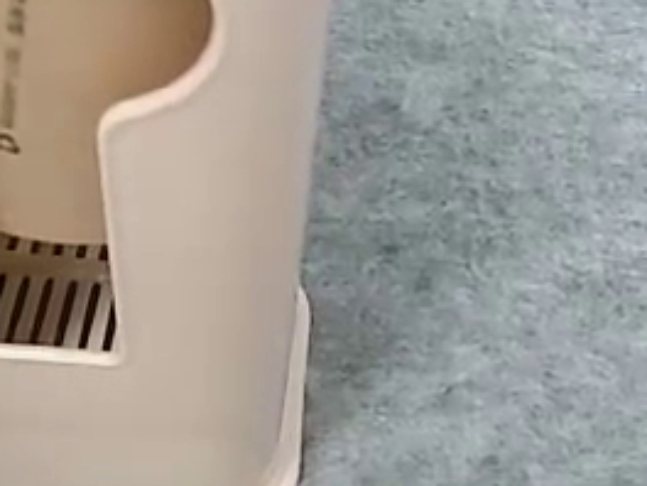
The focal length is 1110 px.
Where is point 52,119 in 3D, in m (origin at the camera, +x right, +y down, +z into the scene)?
(-0.030, -0.013, 0.126)

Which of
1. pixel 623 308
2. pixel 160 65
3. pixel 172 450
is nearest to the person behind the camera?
pixel 160 65

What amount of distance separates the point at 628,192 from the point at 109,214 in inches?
5.47

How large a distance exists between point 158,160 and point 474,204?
11.8 centimetres

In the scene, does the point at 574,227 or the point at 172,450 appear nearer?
the point at 172,450

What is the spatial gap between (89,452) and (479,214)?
0.330 feet

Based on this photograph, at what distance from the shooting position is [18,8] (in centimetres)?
11.5

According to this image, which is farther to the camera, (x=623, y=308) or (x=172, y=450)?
(x=623, y=308)

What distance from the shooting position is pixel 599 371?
0.208 meters

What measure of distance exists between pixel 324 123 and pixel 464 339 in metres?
0.061

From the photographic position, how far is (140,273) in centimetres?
13.7

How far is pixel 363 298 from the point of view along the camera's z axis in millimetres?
215

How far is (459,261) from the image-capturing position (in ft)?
0.728

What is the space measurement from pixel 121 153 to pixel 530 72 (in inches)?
6.03

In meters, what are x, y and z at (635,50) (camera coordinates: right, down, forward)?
(0.074, -0.046, 0.264)

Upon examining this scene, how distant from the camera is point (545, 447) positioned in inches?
7.75

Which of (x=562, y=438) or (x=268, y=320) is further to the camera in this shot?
(x=562, y=438)

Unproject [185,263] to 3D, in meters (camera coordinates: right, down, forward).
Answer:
(-0.017, 0.003, 0.135)

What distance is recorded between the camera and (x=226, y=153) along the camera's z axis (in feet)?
0.409

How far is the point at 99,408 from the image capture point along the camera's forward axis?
0.511 feet

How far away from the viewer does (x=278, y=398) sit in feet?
0.553

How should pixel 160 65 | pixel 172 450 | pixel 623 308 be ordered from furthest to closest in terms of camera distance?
pixel 623 308 → pixel 172 450 → pixel 160 65

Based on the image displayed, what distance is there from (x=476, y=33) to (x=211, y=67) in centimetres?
15.8
